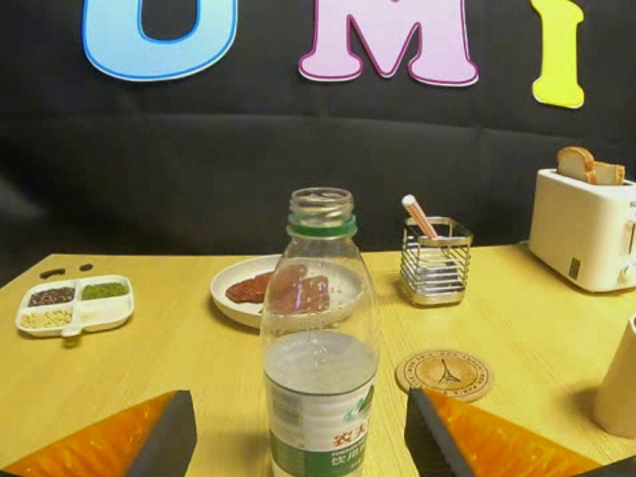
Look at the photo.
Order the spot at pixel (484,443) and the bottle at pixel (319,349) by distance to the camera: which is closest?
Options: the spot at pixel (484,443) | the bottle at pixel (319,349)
the spot at pixel (484,443)
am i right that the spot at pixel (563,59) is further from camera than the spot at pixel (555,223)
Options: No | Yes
Yes
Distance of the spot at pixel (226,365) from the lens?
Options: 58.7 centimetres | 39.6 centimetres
39.6 centimetres
